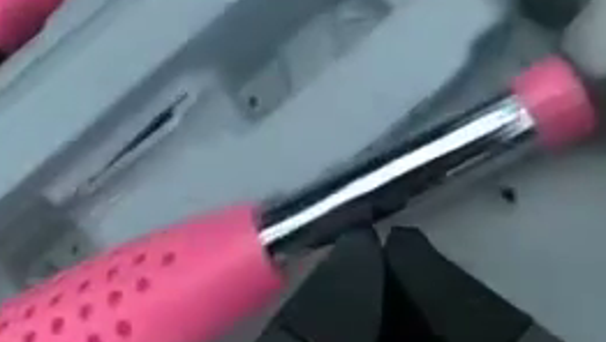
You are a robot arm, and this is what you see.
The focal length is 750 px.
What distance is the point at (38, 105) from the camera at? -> Somewhere near 0.131 meters.
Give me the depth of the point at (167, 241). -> I'd estimate 0.111 meters.
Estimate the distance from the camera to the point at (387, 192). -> That's 0.104 meters.
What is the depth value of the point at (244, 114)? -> I'd estimate 0.133 meters.
